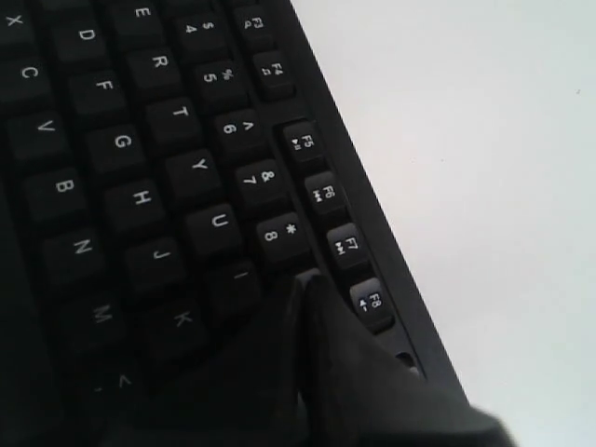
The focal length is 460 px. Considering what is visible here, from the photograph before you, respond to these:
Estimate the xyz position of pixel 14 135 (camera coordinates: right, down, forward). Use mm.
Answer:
(-81, -20, 133)

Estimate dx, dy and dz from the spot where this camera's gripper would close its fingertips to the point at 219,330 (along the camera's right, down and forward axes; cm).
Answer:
(-2.4, 0.2, 1.1)

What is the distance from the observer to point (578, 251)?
20.4cm

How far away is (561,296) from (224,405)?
0.18 m

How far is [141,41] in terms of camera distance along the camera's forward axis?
0.15 m

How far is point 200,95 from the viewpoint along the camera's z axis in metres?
0.15

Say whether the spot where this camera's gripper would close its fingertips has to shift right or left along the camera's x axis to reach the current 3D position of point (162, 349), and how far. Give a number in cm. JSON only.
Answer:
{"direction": "left", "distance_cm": 3.8}

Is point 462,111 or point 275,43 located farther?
point 462,111

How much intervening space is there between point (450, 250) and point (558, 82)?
11.4 cm

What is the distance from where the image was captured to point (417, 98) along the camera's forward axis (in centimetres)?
20.5

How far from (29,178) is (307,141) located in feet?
0.28

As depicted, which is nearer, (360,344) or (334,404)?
(334,404)

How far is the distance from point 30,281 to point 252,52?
100 millimetres

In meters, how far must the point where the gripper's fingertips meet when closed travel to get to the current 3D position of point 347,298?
0.03

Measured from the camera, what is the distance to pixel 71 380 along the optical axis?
0.12 m

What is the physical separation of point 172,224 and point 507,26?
0.646 ft

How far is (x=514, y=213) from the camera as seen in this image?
201 millimetres

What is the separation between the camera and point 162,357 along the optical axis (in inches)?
4.93

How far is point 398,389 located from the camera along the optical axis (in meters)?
0.07

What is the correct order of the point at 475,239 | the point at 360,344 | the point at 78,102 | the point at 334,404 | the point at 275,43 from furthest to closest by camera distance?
the point at 475,239 → the point at 275,43 → the point at 78,102 → the point at 360,344 → the point at 334,404

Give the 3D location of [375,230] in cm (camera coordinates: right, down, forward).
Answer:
(2.6, 0.9, 15.5)

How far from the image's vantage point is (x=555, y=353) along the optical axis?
186mm

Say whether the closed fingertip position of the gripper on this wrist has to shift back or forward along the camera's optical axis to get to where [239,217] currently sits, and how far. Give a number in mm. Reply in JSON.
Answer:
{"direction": "forward", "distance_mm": 24}

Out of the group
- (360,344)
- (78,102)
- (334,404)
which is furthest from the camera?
(78,102)

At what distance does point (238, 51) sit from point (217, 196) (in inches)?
2.17

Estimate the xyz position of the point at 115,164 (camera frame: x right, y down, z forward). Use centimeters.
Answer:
(-5.4, -1.2, 13.7)

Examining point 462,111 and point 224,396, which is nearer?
point 224,396
